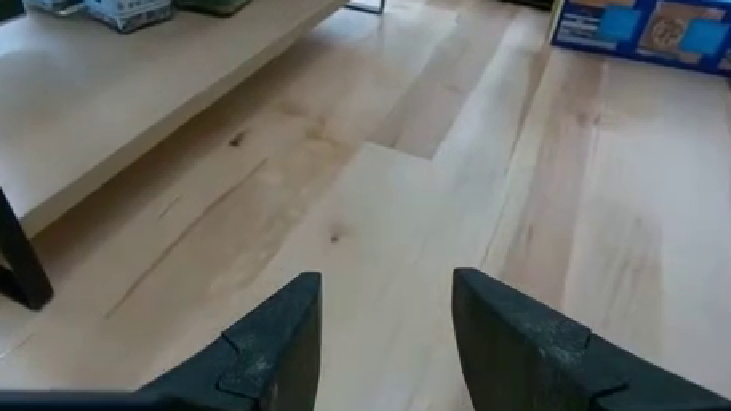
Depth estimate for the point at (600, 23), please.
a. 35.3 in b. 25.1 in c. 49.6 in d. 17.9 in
d.
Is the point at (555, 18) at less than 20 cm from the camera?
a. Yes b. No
b.
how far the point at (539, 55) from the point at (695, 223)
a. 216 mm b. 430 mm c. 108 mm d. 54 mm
a.
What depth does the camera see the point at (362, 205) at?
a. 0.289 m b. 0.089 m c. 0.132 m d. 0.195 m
a.
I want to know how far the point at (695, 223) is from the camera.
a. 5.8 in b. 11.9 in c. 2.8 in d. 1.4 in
b.
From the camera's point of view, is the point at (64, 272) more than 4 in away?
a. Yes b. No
a.
